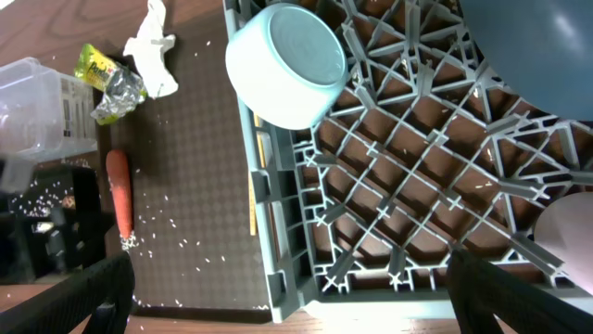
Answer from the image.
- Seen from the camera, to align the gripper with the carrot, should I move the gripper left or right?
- Left.
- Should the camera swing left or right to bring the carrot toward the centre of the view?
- Left.
